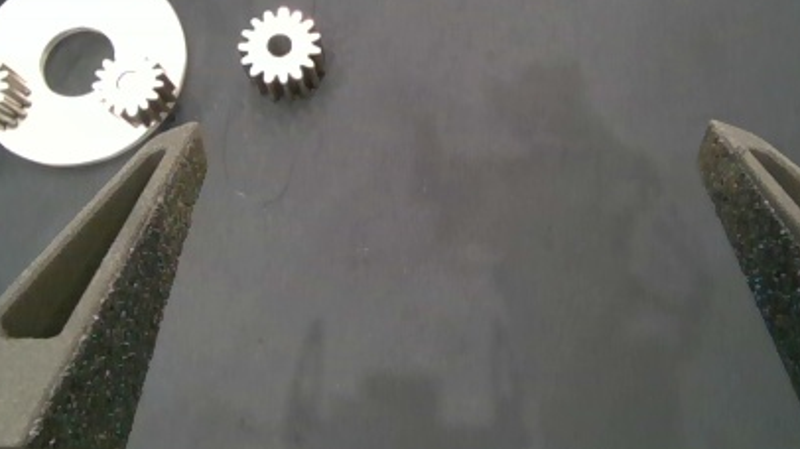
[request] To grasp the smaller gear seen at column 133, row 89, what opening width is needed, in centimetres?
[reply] About 4.7 cm across.
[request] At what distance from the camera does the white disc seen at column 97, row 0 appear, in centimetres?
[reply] 42.0 cm, roughly.
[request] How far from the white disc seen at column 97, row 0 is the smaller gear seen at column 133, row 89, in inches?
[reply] Somewhere around 3.5 in.
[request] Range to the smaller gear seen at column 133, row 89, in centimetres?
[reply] 37.7 cm from the camera.
